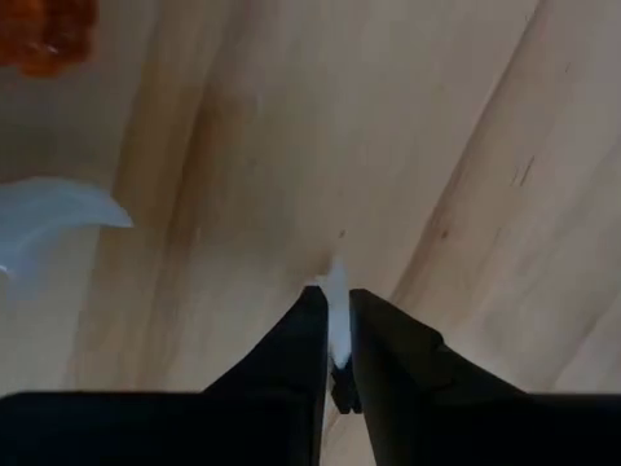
Work out how the tool tip must move in its own frame to touch the small white ghost seen at column 5, row 219.

Approximately 7.6 centimeters to the left, 2.8 centimeters up and 1.1 centimeters back.

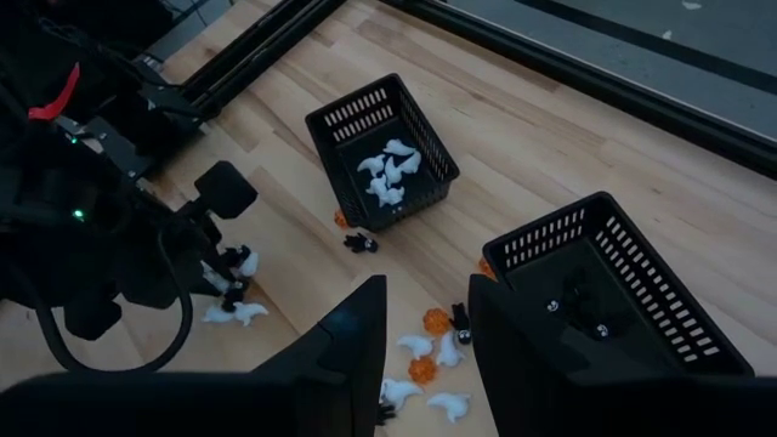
Work out how the tool tip must move in its own frame to touch the far-centre basket seen at column 376, row 115.

Approximately 2.6 centimeters to the left, 0.5 centimeters up and 38.0 centimeters forward.

